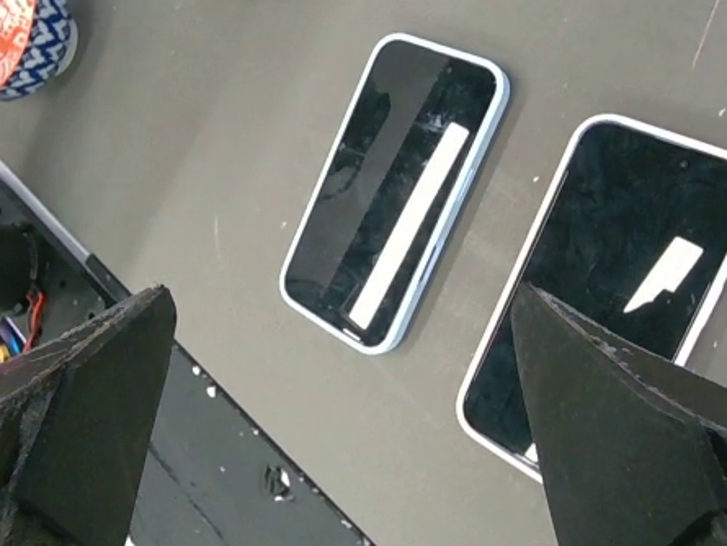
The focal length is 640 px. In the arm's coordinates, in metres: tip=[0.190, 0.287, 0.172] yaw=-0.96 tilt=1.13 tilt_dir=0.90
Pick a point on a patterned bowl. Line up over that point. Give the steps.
Patterned bowl: at (8, 30)
Where the gripper would land: (531, 316)
Offset right in the image ≈ -0.340 m
Offset up in the image ≈ 0.198 m
Image right, in the arm's axes = (cos(yaw), sin(yaw)) = (cos(-0.96), sin(-0.96)) = (0.574, -0.819)
Image up, in the arm's axes = (-sin(yaw), cos(yaw)) = (0.819, 0.574)
Move = offset right · image right + offset up · image up = -0.340 · (0.574, -0.819) + 0.198 · (0.819, 0.574) = (-0.033, 0.392) m
Goal = tip + move = (0.190, 0.287) + (-0.033, 0.392) = (0.157, 0.679) m
Length of the move = √((-0.033)² + 0.392²) = 0.393 m
Already lined up (within 0.02 m)? 0.393 ≥ 0.02, so no
